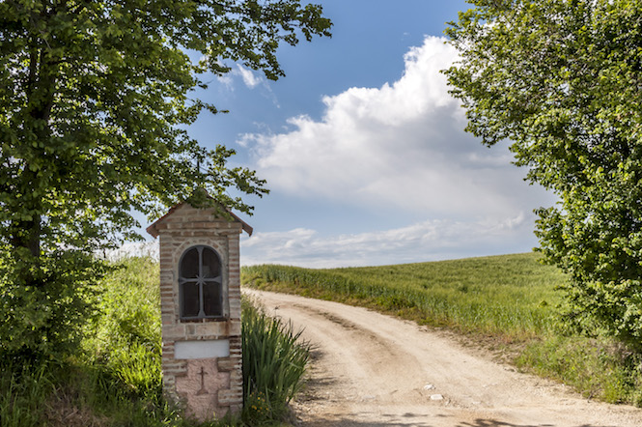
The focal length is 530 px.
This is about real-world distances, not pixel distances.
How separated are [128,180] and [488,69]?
10168 mm

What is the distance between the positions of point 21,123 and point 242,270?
2812 cm

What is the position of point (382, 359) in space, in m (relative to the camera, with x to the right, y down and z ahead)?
(1.78, 4.20, 15.12)

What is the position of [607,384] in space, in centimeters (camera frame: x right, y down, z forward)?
(652, 389, 1183)

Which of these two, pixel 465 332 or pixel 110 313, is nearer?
pixel 110 313

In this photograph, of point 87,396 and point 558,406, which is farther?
point 558,406

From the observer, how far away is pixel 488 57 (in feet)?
47.2

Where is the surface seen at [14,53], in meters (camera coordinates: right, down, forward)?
(-4.71, -2.46, 8.33)

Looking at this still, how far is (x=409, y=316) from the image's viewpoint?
2118cm

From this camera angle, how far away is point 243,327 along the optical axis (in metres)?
10.1

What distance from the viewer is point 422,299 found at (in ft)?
72.8

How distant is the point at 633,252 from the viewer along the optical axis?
10.6 meters

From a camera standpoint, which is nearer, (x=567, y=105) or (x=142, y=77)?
(x=142, y=77)

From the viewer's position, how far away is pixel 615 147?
1172 centimetres

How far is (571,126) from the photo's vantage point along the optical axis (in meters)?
12.2

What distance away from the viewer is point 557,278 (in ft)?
47.8

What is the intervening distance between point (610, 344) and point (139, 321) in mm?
10761

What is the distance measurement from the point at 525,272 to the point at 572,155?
29.4 metres

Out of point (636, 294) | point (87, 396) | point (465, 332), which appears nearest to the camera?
point (87, 396)

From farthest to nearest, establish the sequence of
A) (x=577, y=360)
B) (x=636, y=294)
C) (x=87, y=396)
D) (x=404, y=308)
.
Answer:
(x=404, y=308)
(x=577, y=360)
(x=636, y=294)
(x=87, y=396)

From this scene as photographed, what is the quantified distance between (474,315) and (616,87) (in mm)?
10162

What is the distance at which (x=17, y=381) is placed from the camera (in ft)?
27.2

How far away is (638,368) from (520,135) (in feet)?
19.6
